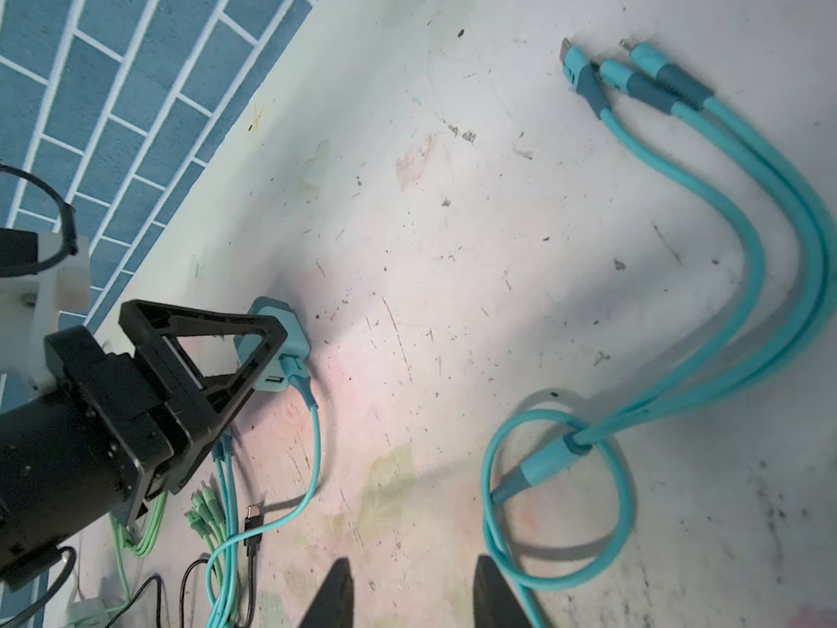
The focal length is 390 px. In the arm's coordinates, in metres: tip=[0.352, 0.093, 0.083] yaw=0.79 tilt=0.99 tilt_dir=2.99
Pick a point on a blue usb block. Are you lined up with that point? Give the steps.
Blue usb block: pixel (273, 383)
Where the gripper would land if lowered vertically: (527, 539)
Gap right in the picture ≈ -0.145 m
Gap up in the picture ≈ 0.071 m
Picture right, in the arm's axes = (cos(yaw), sin(yaw)) = (cos(0.79), sin(0.79)) = (0.704, 0.710)
Picture up, in the arm's axes = (-sin(yaw), cos(yaw)) = (-0.710, 0.704)
Move = gap right × picture right + gap up × picture up = -0.145 × (0.704, 0.710) + 0.071 × (-0.710, 0.704) = (-0.152, -0.053) m
Goal = tip + move = (0.352, 0.093) + (-0.152, -0.053) = (0.200, 0.040) m
Length of the move = √((-0.152)² + (-0.053)²) = 0.161 m
Lined up (within 0.02 m)? 0.161 ≥ 0.02, so no
